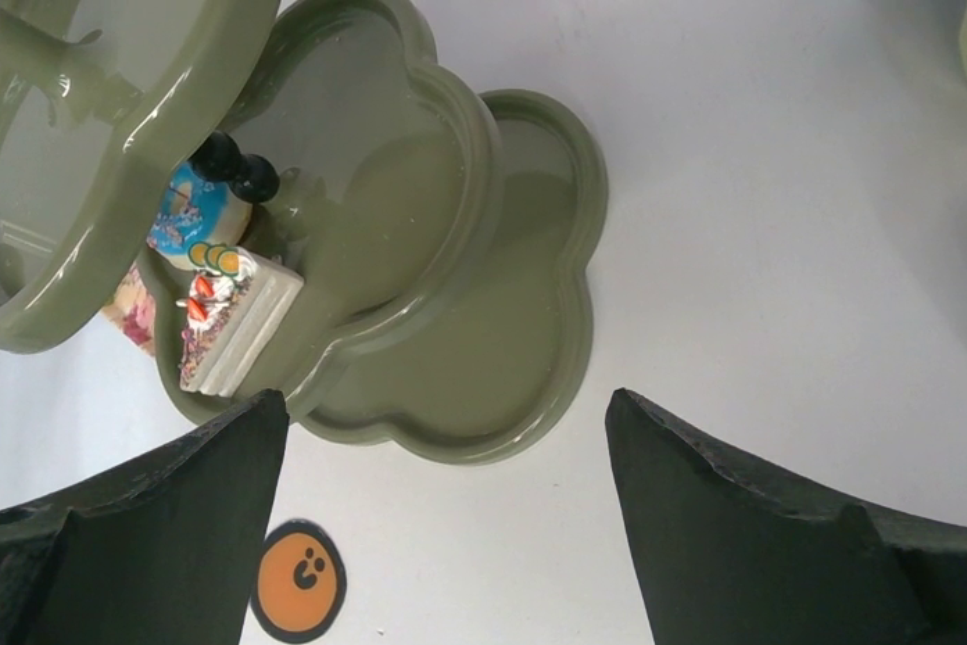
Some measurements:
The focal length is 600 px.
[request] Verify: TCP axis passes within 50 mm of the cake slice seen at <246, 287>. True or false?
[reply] false
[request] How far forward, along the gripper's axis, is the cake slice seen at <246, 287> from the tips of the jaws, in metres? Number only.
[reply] 0.106
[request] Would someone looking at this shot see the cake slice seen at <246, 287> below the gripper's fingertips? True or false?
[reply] false
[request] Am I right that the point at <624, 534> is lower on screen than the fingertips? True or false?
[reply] true
